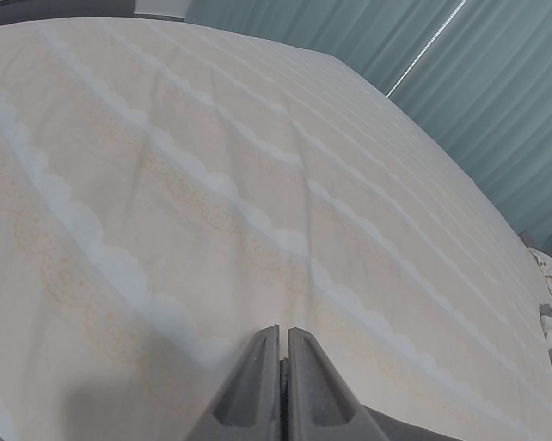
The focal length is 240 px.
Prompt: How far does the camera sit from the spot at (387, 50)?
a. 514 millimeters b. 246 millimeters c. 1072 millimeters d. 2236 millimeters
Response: c. 1072 millimeters

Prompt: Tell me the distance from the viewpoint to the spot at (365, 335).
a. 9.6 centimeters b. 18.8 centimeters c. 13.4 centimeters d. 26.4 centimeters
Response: c. 13.4 centimeters

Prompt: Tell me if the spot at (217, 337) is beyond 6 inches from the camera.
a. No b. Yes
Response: a. No

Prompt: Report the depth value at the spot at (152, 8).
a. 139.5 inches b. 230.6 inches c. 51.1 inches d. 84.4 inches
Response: c. 51.1 inches

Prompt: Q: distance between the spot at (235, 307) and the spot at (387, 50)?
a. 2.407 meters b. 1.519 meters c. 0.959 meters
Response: b. 1.519 meters

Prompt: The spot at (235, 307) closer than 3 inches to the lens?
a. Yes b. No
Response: b. No

